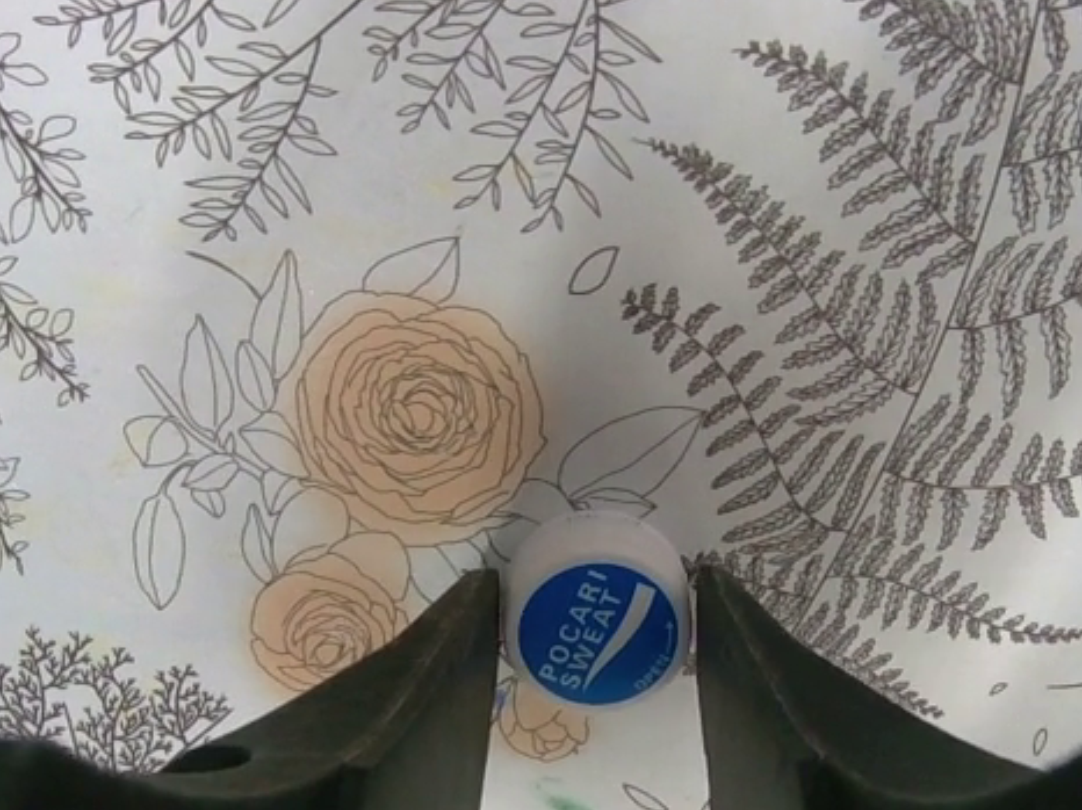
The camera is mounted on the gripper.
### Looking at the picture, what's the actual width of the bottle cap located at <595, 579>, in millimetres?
About 27 millimetres across.

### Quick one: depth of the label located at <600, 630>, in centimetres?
Maybe 13.7 centimetres.

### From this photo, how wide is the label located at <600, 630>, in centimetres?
Just about 2.4 centimetres.

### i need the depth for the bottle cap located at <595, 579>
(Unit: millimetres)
Looks like 134 millimetres.

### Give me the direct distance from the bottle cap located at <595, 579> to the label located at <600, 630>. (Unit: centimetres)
My estimate is 0.8 centimetres.

